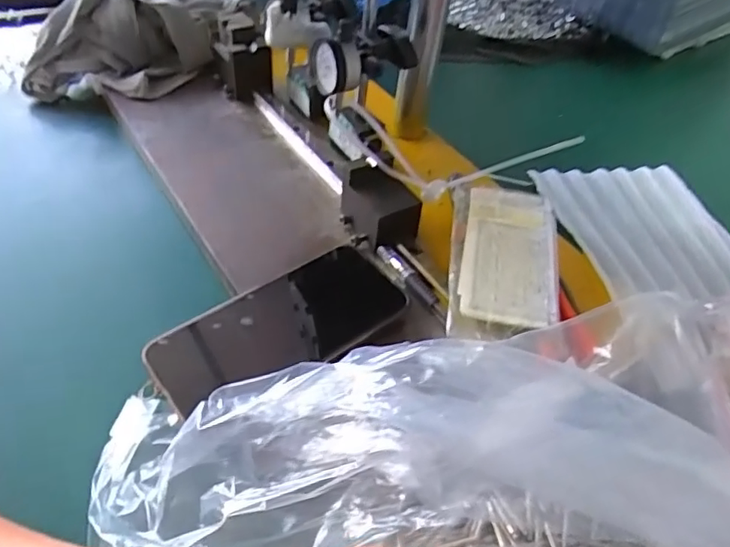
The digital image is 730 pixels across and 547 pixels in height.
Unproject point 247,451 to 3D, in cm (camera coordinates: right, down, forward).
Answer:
(-6.6, 10.0, 32.8)

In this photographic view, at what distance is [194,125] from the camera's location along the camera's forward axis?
1.757 feet

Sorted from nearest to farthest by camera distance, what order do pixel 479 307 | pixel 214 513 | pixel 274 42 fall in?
pixel 214 513 → pixel 479 307 → pixel 274 42

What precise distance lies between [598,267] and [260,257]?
263mm

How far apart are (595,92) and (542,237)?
0.436m

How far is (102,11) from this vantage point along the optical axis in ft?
1.915

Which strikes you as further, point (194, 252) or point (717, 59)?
point (717, 59)

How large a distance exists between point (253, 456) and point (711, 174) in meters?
0.874

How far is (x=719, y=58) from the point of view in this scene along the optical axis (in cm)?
80.6

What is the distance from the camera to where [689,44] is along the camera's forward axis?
0.767 m

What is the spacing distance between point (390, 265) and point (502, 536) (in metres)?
0.200

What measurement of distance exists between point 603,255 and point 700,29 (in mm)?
416

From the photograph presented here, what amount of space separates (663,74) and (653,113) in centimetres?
6.3

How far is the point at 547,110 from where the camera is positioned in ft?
2.561

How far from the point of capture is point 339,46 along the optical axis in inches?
16.45

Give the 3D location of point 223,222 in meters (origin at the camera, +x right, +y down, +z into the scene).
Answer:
(-0.113, -0.041, 0.471)

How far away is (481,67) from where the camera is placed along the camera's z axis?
71.3 centimetres

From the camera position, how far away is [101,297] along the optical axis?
1.718ft

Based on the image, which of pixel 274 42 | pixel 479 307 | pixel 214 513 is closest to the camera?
pixel 214 513

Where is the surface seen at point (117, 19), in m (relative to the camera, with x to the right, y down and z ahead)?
(-0.241, -0.247, 0.577)

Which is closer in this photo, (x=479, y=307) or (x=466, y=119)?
(x=479, y=307)

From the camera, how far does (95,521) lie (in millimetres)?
295

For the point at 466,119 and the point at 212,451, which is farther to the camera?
the point at 466,119
